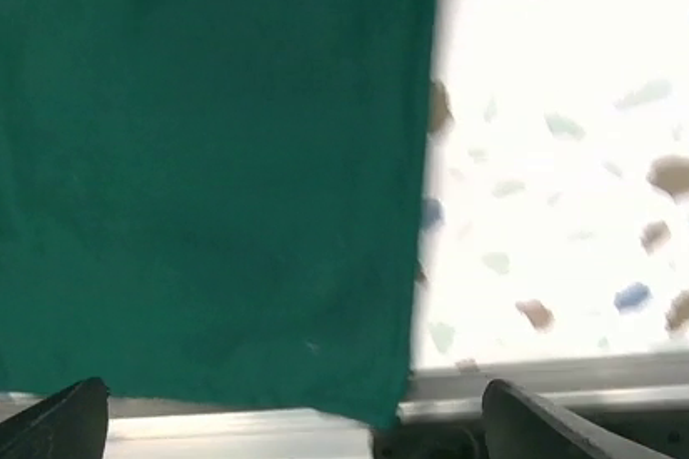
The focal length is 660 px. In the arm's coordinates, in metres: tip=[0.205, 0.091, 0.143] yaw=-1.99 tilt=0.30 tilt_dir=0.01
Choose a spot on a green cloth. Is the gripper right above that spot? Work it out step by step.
Green cloth: at (70, 142)
Going straight down, the gripper lands at: (340, 165)
Error right in the image ≈ -0.111 m
Error up in the image ≈ 0.005 m
Image right, in the arm's axes = (cos(yaw), sin(yaw)) = (cos(-1.99), sin(-1.99)) = (-0.407, -0.913)
Image up, in the arm's axes = (-sin(yaw), cos(yaw)) = (0.913, -0.407)
Move = error right × image right + error up × image up = -0.111 × (-0.407, -0.913) + 0.005 × (0.913, -0.407) = (0.050, 0.099) m
Target = tip + move = (0.205, 0.091) + (0.050, 0.099) = (0.255, 0.190) m
Length of the move = √(0.050² + 0.099²) = 0.111 m
Lined up (within 0.02 m)? 0.111 ≥ 0.02, so no
